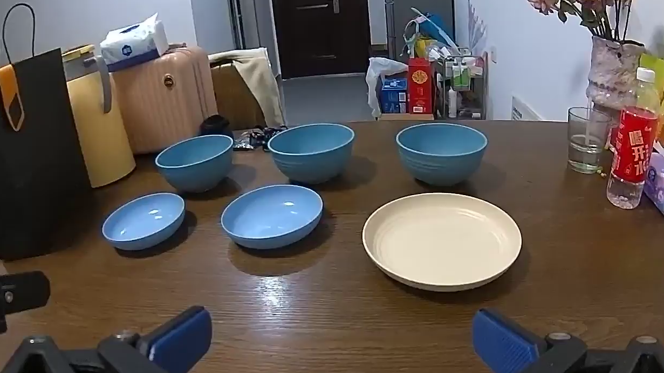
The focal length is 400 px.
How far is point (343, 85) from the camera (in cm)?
455.7
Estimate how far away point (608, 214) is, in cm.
53.3
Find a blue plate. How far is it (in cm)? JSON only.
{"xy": [268, 217], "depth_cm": 59.6}
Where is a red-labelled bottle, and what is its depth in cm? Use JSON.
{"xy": [637, 122], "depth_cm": 46.7}
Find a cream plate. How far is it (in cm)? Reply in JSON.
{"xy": [437, 241], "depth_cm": 50.6}
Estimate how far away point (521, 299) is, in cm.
41.1
